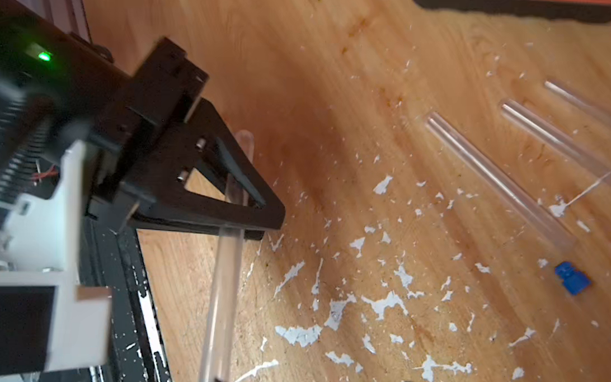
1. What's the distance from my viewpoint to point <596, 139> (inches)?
12.4 in
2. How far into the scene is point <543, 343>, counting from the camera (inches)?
10.9 in
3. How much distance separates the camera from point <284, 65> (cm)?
39.8 cm
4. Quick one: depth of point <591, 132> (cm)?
31.8 cm
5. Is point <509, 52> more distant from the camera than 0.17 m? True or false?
true
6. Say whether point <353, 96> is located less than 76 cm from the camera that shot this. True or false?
true
